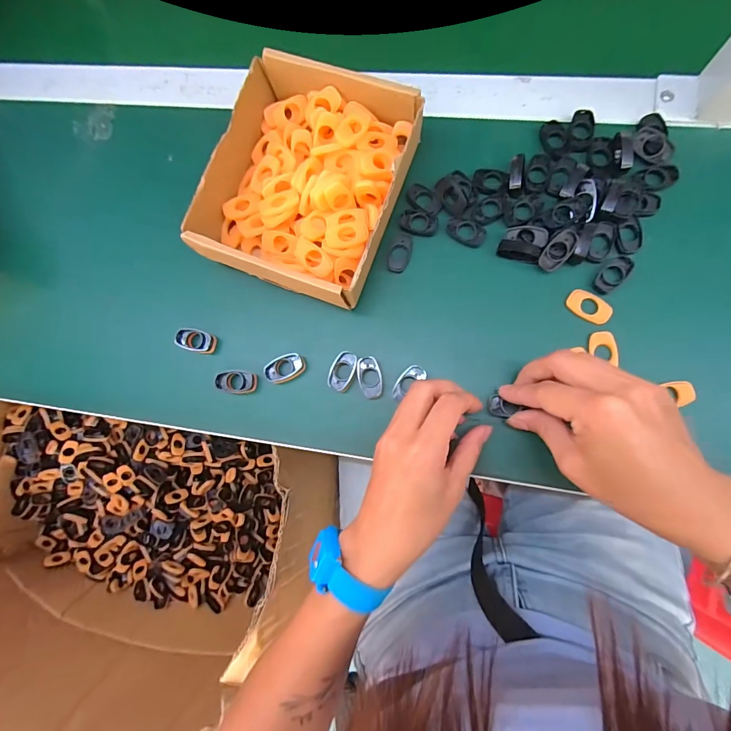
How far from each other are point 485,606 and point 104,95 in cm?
60.1

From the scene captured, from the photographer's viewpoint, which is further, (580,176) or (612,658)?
(580,176)

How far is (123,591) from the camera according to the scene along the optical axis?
2.028 feet

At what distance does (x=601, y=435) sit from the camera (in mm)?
222

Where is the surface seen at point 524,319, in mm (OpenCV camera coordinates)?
(128, -37, 319)

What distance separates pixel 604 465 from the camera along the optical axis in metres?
0.229

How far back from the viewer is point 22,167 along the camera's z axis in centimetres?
39.1

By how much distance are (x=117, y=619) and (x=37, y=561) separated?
0.159 metres

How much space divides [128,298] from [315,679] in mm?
354

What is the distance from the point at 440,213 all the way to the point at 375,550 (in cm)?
26.1

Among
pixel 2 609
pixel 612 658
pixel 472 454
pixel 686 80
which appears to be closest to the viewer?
pixel 612 658

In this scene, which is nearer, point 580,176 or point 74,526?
point 580,176

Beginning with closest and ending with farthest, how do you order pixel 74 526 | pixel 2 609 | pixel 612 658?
pixel 612 658, pixel 2 609, pixel 74 526

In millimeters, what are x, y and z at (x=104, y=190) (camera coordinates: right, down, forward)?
(-251, -169, 382)

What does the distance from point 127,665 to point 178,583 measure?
4.12 inches

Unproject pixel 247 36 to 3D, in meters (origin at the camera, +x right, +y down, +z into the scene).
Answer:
(-0.226, -0.630, 0.759)

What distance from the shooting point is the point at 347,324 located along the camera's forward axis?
33.4cm

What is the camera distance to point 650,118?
1.034 ft

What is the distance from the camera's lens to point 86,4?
602 millimetres

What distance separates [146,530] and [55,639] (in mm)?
160

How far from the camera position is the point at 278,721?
262 mm

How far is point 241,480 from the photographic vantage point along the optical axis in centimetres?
60.8

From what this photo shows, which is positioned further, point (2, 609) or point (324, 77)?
point (2, 609)
